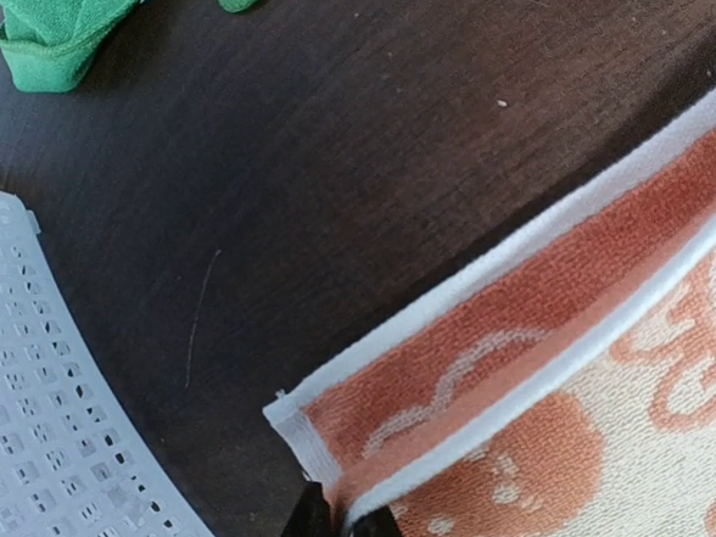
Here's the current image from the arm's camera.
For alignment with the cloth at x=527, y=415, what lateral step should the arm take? Seen from the wrist camera, the cloth at x=527, y=415 is offset from the fingertips by 4.2 centimeters right.
